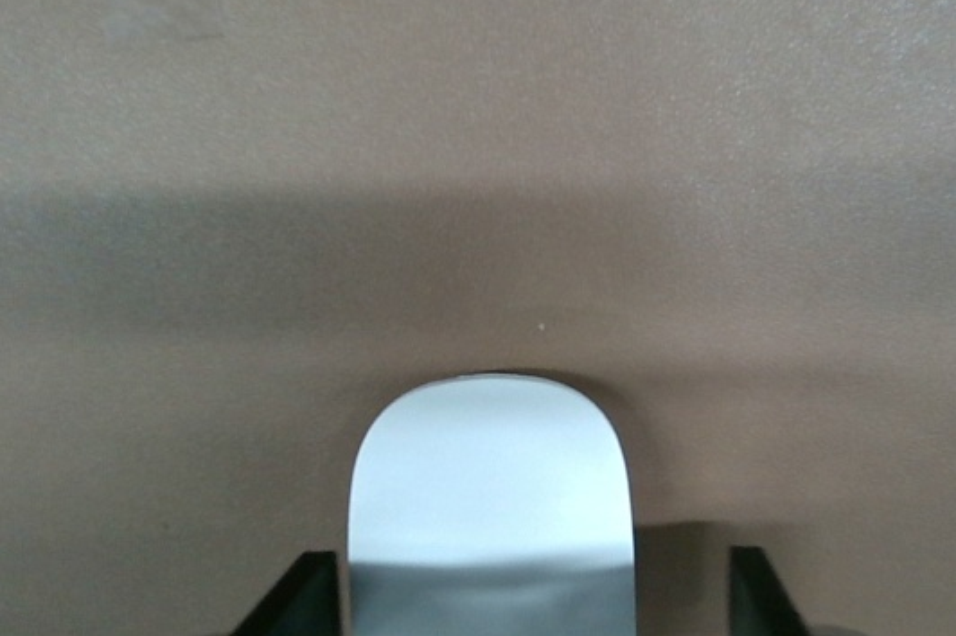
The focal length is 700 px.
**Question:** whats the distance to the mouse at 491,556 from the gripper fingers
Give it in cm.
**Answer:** approx 2.8 cm

